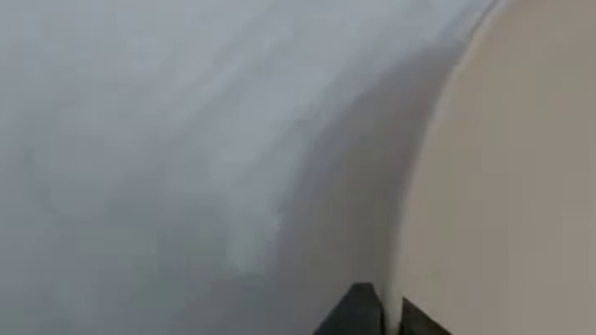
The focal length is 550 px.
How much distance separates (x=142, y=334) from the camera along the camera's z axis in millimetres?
135

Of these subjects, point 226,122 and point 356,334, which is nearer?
point 356,334

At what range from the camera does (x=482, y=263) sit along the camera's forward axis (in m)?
0.12

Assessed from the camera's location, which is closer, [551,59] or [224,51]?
[551,59]

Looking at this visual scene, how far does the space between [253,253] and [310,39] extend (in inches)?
2.46

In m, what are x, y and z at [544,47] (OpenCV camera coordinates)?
(0.055, -0.027, 0.123)

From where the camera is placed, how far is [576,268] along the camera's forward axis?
0.425ft

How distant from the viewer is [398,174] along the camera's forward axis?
0.16 meters

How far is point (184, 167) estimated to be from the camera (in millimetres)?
144

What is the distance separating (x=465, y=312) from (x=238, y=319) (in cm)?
5.8

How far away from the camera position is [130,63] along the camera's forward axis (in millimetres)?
146

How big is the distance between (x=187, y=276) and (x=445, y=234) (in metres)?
0.07

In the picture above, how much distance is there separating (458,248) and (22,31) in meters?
0.12

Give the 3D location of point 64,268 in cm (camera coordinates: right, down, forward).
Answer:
(-5.6, 2.5, 13.4)

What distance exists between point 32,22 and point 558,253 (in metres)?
0.14

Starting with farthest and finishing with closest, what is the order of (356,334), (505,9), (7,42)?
(7,42) → (505,9) → (356,334)

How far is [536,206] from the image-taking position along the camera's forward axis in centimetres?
12.5

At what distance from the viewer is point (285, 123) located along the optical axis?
0.501ft

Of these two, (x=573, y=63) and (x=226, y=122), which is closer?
(x=573, y=63)

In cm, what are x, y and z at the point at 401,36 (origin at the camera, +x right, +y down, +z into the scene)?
(3.1, -3.9, 16.6)

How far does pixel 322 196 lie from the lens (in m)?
0.15

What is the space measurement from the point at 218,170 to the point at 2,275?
0.06 m

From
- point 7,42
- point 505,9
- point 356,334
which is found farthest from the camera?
point 7,42
